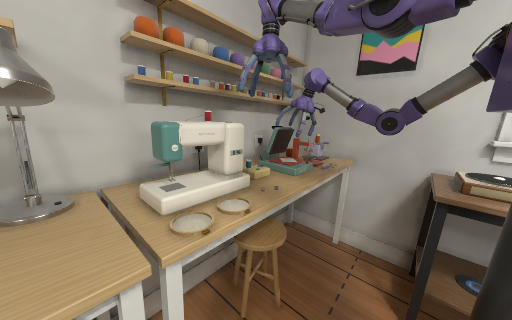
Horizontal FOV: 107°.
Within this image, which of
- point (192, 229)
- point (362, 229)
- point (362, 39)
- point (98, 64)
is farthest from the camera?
point (362, 229)

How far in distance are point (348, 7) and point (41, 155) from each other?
0.99m

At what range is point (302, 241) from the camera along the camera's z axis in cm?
171.3

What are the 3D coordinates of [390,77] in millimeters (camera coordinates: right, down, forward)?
(956, -587, 1355)

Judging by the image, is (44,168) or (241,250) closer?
(44,168)

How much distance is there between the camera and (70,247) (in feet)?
1.42

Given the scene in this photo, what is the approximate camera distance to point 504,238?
0.45 m

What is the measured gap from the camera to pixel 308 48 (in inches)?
67.23

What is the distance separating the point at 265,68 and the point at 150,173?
0.94 m

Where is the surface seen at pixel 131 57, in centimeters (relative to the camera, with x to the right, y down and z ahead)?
(-50.0, -41.2, 76.6)

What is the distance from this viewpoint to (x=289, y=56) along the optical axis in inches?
53.90

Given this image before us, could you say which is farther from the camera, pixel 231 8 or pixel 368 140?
pixel 368 140

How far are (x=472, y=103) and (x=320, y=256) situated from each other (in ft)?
4.61

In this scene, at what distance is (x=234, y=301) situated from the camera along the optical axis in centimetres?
112.7

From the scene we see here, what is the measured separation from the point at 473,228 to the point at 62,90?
2.18m

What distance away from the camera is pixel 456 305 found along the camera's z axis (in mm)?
895

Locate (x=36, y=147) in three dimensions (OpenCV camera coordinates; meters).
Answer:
(-0.711, -0.041, 0.618)

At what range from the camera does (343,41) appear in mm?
1518

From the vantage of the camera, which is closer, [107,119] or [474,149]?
[107,119]

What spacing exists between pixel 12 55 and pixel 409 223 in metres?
2.00

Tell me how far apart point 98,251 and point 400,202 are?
1739mm

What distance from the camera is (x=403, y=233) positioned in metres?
1.43

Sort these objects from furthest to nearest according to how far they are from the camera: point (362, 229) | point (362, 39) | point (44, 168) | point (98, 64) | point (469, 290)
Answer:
point (362, 229) > point (362, 39) > point (469, 290) > point (98, 64) > point (44, 168)
